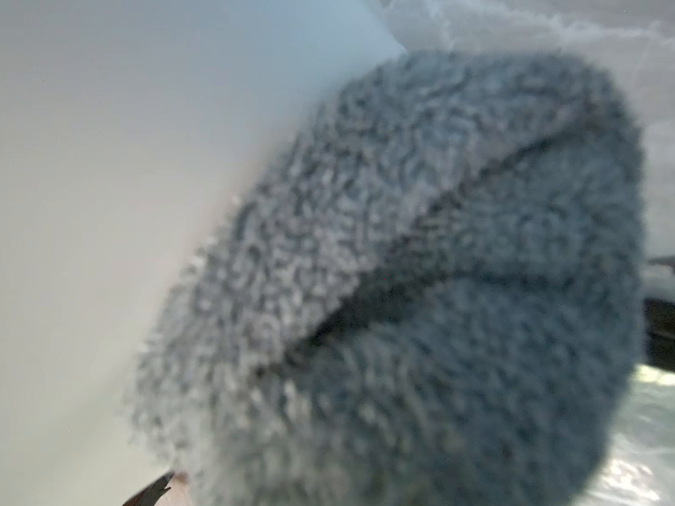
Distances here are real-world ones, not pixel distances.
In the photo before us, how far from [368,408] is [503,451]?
0.096ft

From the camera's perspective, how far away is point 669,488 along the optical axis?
0.081 meters

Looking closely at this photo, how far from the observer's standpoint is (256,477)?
0.209 ft

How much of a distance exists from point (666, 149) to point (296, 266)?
10.0 cm

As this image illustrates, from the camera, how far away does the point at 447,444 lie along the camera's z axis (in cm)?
6.1

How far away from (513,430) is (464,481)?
1.4 centimetres

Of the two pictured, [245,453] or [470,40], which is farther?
[470,40]

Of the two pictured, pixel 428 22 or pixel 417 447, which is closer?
pixel 417 447

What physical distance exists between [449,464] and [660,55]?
10.8 cm

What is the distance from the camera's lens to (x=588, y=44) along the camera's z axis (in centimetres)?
8.2

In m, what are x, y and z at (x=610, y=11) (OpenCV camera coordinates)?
(0.074, -0.061, 0.079)

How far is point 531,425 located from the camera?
2.48 inches

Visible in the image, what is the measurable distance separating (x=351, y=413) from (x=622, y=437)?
0.283 feet

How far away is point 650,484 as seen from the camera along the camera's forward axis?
8.3 centimetres

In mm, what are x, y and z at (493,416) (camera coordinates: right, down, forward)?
(33, 32, 62)

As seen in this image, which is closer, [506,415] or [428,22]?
[506,415]

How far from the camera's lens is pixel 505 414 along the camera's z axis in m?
0.063

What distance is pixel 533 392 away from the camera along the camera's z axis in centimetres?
6.3

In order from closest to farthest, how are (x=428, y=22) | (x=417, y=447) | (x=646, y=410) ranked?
(x=417, y=447), (x=646, y=410), (x=428, y=22)

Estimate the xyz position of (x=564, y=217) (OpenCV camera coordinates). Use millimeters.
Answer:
(51, -8, 66)

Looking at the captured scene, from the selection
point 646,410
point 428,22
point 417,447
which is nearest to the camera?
point 417,447

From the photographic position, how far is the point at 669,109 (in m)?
0.075

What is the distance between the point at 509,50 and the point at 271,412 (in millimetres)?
115
